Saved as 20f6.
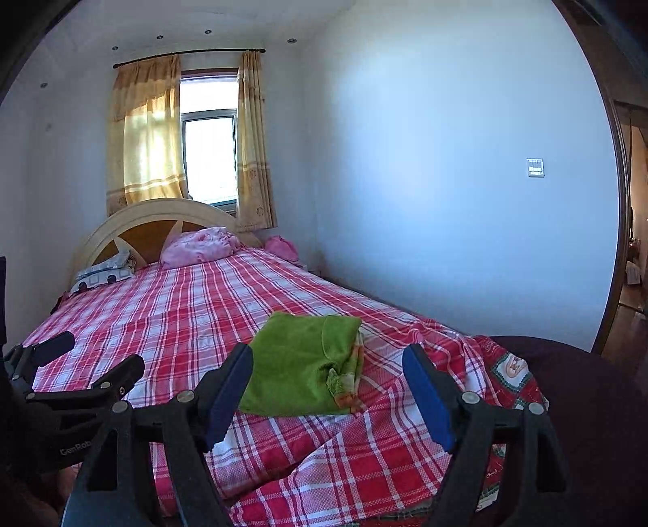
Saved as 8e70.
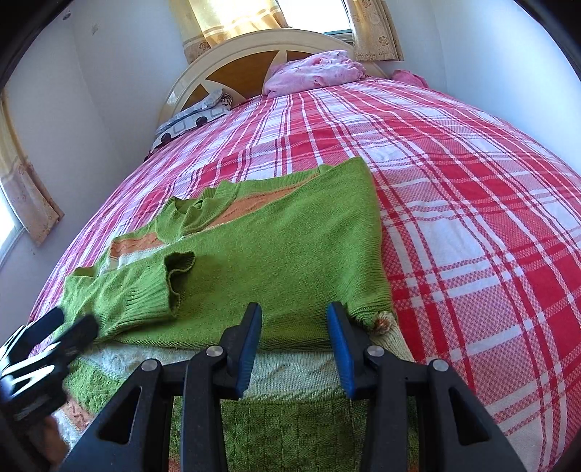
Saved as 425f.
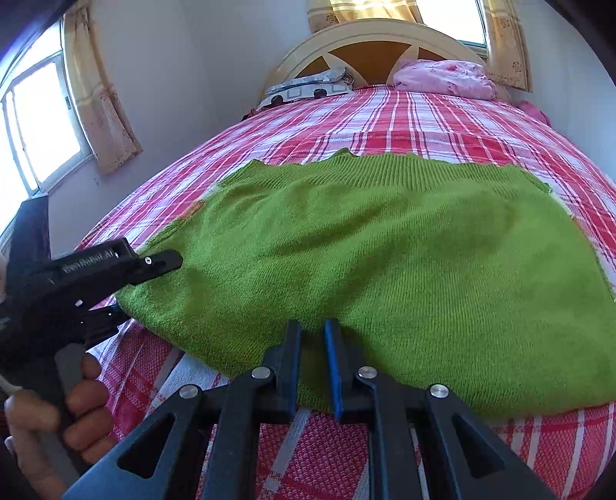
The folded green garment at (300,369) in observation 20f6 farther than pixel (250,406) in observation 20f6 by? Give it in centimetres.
5.6 centimeters
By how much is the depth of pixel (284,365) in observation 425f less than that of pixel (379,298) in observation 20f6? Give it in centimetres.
182.8 centimeters
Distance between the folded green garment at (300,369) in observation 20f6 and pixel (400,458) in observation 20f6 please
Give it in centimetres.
21.2 centimeters
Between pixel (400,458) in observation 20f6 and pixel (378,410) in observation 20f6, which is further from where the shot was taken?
pixel (378,410) in observation 20f6
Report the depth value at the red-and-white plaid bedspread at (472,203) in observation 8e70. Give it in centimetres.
13.9 centimeters
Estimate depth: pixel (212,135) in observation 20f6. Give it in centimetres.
183.2 centimeters
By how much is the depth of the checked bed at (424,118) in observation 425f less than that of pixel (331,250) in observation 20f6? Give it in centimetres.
192.0 centimeters
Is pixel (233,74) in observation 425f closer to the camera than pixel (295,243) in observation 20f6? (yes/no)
yes
